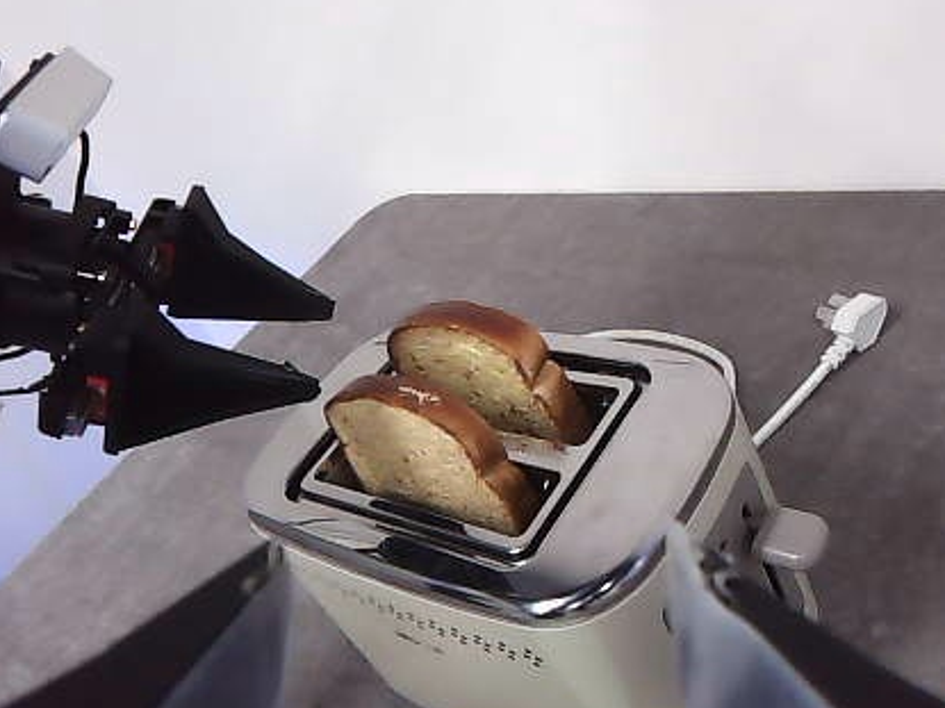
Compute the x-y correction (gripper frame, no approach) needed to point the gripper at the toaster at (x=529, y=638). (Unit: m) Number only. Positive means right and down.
0.018, 0.177

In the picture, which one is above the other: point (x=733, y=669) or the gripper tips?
the gripper tips

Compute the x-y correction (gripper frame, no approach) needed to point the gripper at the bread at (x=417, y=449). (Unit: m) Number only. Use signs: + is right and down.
-0.029, 0.126

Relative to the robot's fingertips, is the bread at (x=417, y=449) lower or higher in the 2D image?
higher

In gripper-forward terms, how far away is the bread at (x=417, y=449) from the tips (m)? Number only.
0.296

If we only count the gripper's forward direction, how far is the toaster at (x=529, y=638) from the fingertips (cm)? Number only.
22.8

